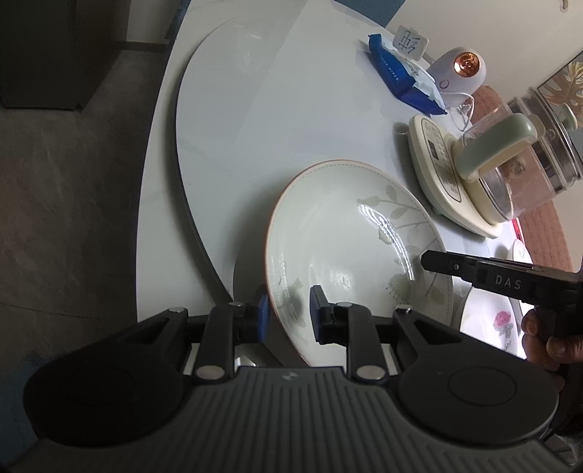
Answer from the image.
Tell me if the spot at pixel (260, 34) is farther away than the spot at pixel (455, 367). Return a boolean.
True
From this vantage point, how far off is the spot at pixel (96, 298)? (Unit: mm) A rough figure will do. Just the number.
724
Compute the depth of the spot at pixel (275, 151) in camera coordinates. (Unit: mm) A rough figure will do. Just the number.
249
